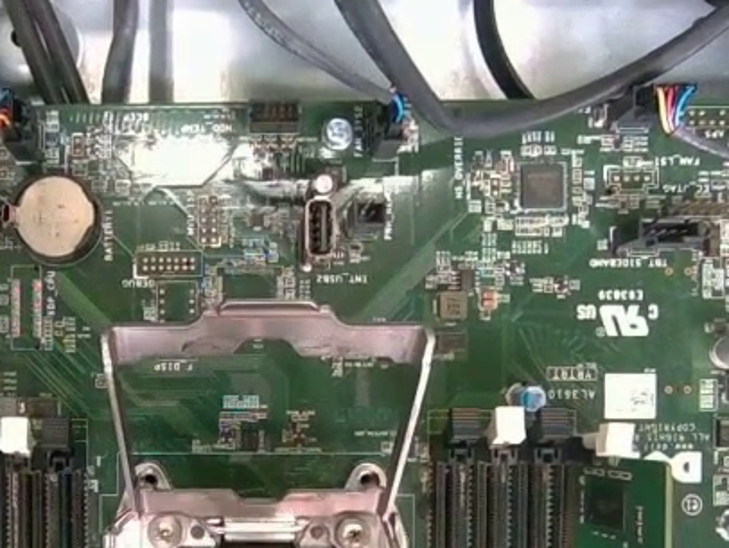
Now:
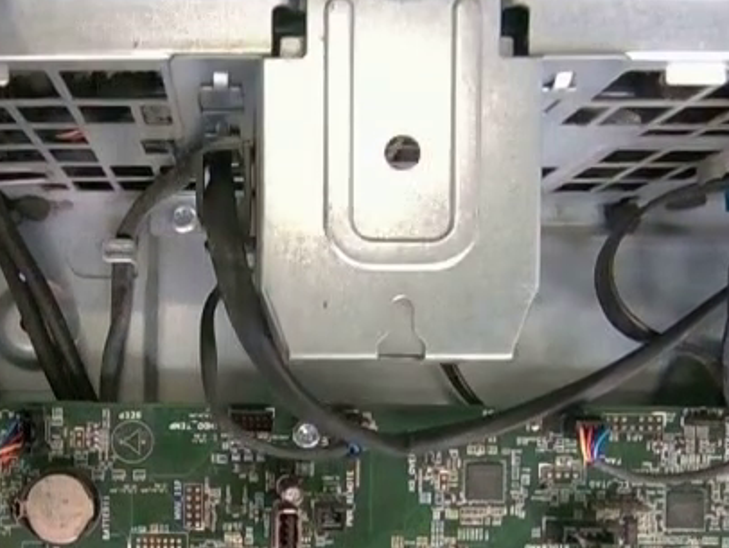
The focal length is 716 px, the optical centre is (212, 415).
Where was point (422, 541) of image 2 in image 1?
[472, 256]
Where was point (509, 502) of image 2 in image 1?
[570, 210]
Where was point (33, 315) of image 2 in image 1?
[26, 21]
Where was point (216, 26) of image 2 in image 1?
out of view
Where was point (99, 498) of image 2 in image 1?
[101, 212]
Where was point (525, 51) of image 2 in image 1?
out of view
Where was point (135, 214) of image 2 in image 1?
out of view
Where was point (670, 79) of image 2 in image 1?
out of view
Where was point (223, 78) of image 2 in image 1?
out of view
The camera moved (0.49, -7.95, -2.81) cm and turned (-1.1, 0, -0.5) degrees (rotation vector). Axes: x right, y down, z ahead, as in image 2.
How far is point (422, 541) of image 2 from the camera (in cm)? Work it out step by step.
Match in image 1: (472, 256)
Lens distortion: small
Corrected for the turn = (472, 256) rotated by (1.1, 0, 0.5) degrees = (475, 244)
Disparity in y = 244 - 541 = -297 px
Pixels from centre = 244 - 415 = -171 px
Depth = (focal length * move down - pixels from centre * move ahead) / disparity = (716 * (-7.95) - (-171) * (-2.81)) / (-297) = (-5692.2 - 480.51) / (-297) = -6172.71 / (-297) = 20.8 cm
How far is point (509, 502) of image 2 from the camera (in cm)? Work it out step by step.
Match in image 1: (570, 210)
Lens distortion: small
Corrected for the turn = (570, 210) rotated by (1.1, 0, 0.5) degrees = (574, 198)
Disparity in y = 198 - 502 = -304 px
Pixels from centre = 198 - 415 = -217 px
Depth = (focal length * move down - pixels from centre * move ahead) / disparity = (716 * (-7.95) - (-217) * (-2.81)) / (-304) = (-5692.2 - 609.77) / (-304) = -6301.97 / (-304) = 20.7 cm
